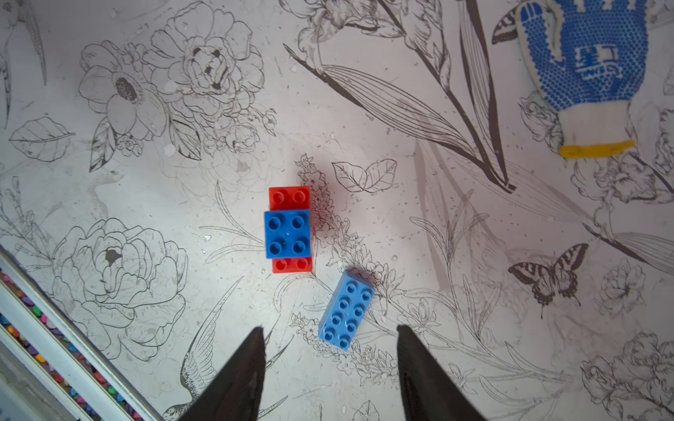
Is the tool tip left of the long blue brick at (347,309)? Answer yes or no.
Yes.

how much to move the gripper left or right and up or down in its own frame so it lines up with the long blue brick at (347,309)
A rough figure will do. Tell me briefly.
The gripper should go 1 inch right and 4 inches down.

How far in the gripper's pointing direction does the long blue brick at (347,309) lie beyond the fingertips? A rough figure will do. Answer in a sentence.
The long blue brick at (347,309) lies ahead of the gripper tips, along the gripper axis, by 4 inches.

